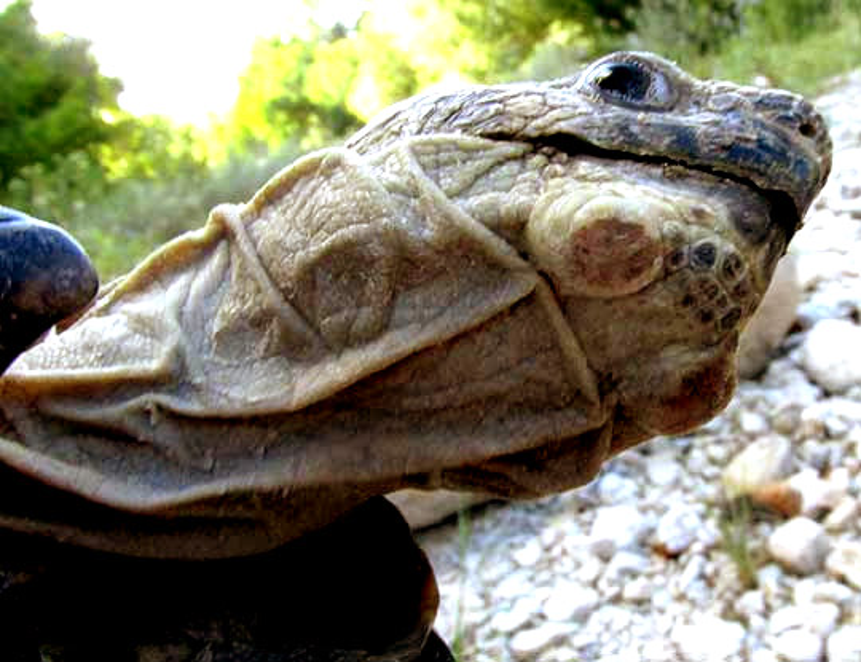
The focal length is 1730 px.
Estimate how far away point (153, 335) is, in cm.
38.6
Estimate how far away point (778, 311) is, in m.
1.02
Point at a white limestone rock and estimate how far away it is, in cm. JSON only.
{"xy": [799, 546], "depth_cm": 85.7}
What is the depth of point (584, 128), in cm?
37.8
